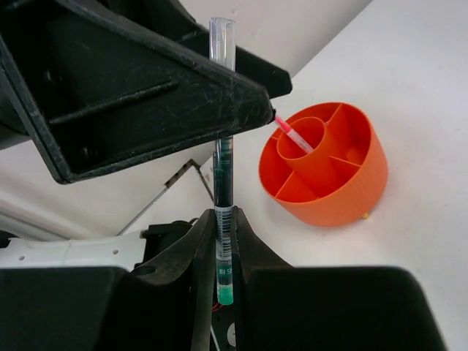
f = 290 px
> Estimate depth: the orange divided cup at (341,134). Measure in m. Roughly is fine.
0.38 m
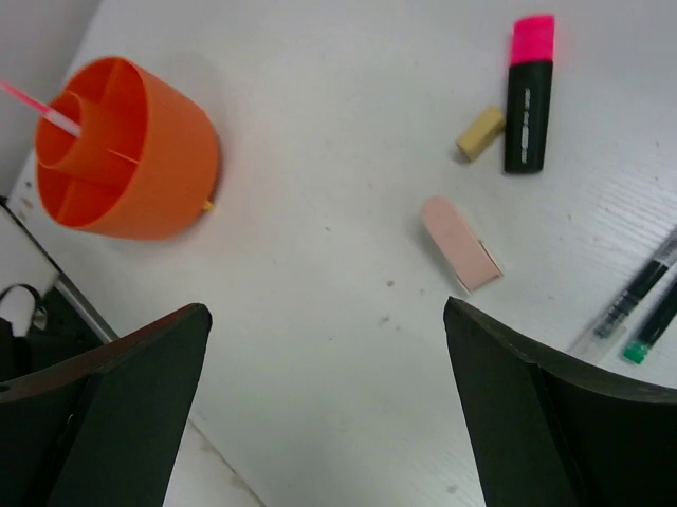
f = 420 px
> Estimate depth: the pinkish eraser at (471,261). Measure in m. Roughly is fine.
0.26 m
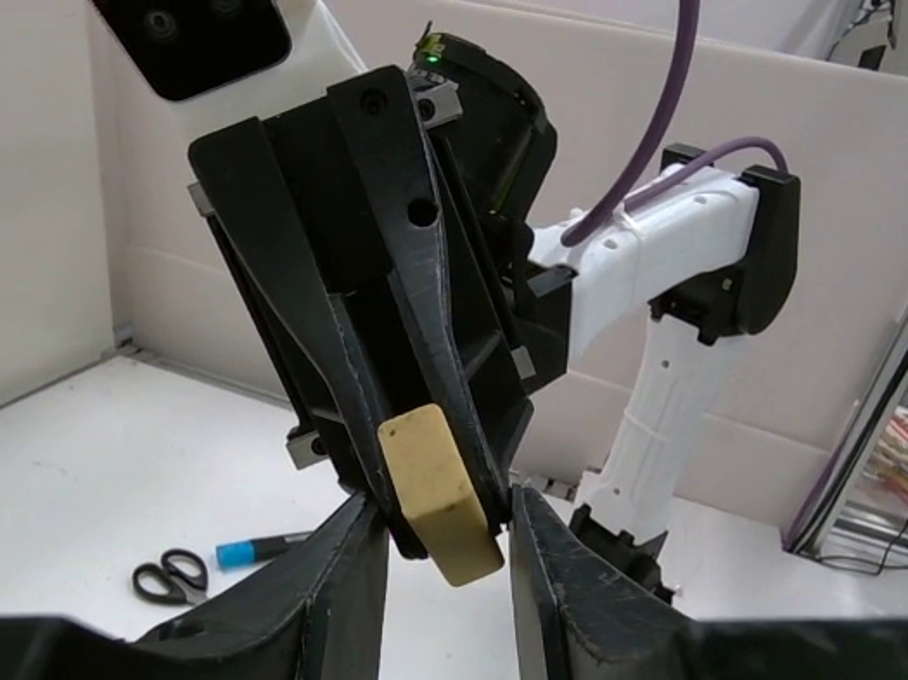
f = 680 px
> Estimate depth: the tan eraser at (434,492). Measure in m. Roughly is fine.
0.12 m
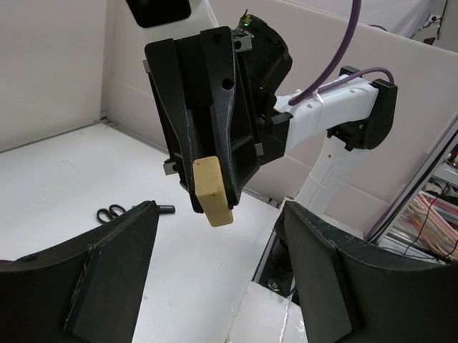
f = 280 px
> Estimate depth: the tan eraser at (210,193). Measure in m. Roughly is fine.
0.13 m
